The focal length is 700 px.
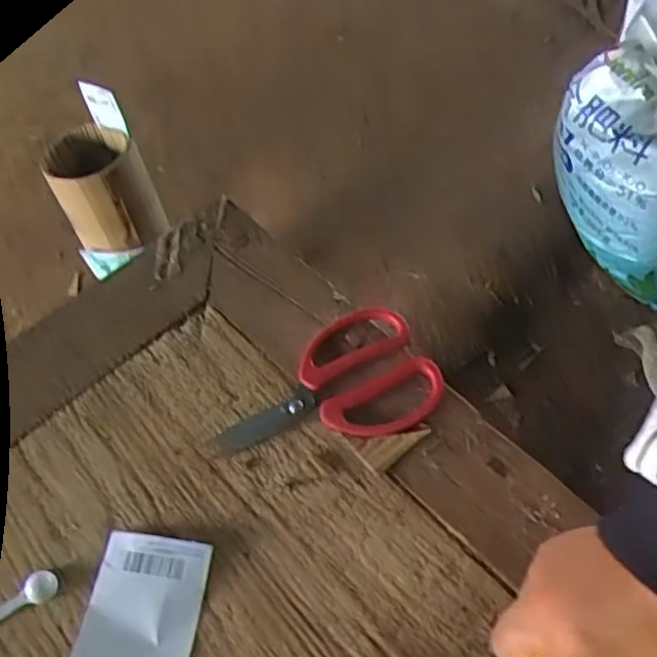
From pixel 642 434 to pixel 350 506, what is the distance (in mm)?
226

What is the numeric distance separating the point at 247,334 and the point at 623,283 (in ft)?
3.365

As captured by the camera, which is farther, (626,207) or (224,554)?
(626,207)

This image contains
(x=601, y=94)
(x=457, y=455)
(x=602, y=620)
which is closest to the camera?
(x=602, y=620)

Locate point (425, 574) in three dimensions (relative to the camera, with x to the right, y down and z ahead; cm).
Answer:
(6.7, 17.1, 48.9)

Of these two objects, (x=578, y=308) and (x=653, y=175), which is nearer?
(x=653, y=175)

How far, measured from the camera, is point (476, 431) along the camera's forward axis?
54.1 cm

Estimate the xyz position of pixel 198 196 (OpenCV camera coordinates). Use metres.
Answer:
(-0.296, -0.298, 1.597)

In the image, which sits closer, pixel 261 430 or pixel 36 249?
pixel 261 430

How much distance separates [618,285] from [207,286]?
106.2 centimetres

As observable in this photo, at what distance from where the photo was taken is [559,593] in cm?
35.3

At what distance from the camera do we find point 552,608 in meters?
0.350

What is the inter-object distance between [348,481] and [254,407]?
0.094 metres

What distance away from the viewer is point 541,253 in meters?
1.418

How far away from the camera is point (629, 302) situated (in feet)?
4.649

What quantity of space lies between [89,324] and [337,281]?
0.970 meters

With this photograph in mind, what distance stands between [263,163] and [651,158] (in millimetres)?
801

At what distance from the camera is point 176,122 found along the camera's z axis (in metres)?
1.451

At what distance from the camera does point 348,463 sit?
52.8 centimetres

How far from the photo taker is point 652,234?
3.900 ft

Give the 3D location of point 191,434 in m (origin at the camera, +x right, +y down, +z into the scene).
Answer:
(-0.104, 0.081, 0.537)

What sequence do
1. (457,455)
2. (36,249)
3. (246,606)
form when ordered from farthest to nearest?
(36,249) → (457,455) → (246,606)

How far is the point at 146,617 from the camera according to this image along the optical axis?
46.7cm
